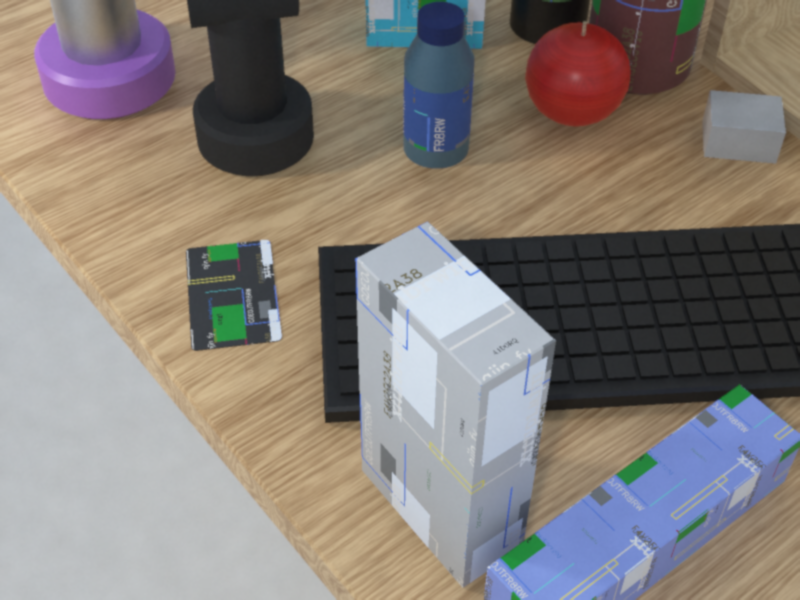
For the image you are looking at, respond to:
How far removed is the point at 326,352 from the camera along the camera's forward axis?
69.8 cm

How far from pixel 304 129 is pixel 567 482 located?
0.31 m

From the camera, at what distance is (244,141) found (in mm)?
793

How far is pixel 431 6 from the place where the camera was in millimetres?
766

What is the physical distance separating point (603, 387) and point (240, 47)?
1.013ft

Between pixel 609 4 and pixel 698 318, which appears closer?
pixel 698 318

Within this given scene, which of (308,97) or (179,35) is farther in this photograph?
(179,35)

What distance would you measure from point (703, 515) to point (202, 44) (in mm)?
535

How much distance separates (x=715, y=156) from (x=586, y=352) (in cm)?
21.9

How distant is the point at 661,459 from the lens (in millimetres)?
614

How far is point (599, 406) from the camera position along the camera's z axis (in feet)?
2.25

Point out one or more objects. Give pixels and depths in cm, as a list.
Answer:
- block (743, 126): 81.3 cm
- card (232, 295): 74.5 cm

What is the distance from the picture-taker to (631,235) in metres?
0.76

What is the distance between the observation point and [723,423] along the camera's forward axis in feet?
2.06

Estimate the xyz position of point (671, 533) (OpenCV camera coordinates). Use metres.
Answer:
(0.132, 0.114, 0.585)

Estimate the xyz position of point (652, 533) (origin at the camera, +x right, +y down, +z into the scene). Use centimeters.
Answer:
(12.3, 11.4, 58.5)

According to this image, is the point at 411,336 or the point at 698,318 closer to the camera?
the point at 411,336

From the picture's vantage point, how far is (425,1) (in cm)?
88.5
